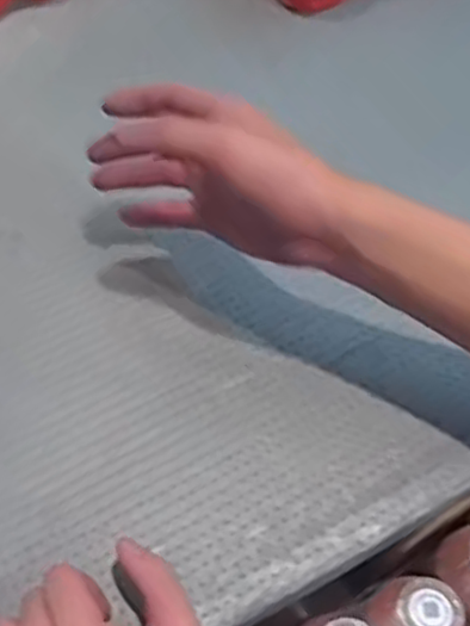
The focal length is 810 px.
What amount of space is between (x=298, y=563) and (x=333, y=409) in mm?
98

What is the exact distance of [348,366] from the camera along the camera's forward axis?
52.9 centimetres

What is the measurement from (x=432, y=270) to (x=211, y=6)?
0.395 meters

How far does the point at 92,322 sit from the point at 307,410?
0.491 ft

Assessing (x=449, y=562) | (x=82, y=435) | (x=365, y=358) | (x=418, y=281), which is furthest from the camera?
(x=449, y=562)

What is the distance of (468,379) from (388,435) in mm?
68

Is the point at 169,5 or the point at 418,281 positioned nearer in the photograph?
the point at 418,281

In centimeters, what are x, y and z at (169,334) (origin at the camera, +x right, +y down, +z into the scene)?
(-4.3, 1.4, 52.6)

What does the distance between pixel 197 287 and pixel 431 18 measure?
372mm

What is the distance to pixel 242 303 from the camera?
0.547 metres

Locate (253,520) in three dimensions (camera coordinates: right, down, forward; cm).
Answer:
(1.0, 12.0, 46.9)

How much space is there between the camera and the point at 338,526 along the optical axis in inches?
18.62

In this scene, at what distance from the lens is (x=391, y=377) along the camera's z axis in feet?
1.739

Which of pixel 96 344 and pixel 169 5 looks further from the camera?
pixel 169 5

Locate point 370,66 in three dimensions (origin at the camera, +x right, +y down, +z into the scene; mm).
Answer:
(118, -219, 747)

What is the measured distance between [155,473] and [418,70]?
1.546ft

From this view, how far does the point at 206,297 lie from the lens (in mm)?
545

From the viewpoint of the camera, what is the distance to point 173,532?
45.8 centimetres

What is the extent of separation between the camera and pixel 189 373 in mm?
514

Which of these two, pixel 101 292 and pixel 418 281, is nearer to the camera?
pixel 418 281

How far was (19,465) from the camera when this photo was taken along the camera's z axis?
47.5 centimetres

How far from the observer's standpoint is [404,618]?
0.554 m

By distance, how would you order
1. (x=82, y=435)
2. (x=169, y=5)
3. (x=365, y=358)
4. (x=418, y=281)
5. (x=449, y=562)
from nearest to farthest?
(x=418, y=281)
(x=82, y=435)
(x=365, y=358)
(x=449, y=562)
(x=169, y=5)
